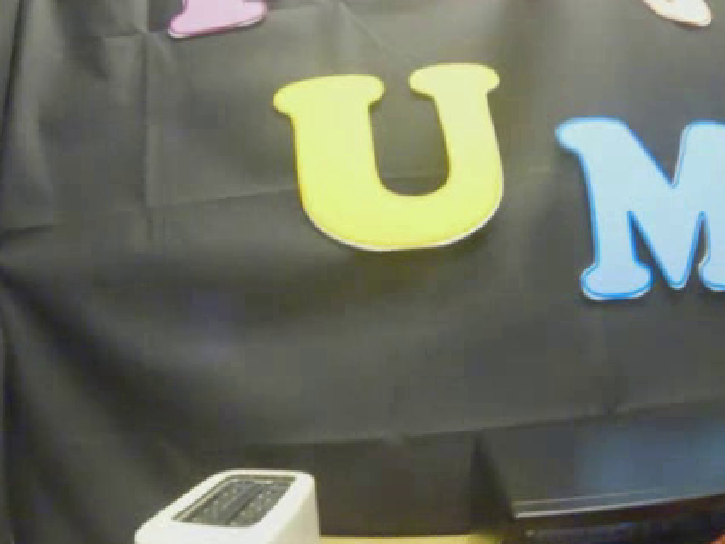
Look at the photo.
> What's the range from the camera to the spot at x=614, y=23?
87.2 cm
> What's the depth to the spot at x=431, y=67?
86.9 cm
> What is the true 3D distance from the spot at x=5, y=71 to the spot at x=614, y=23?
116.2 cm
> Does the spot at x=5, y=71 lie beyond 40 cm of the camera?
Yes
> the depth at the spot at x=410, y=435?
77.8 cm
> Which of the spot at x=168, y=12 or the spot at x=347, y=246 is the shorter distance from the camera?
The spot at x=347, y=246
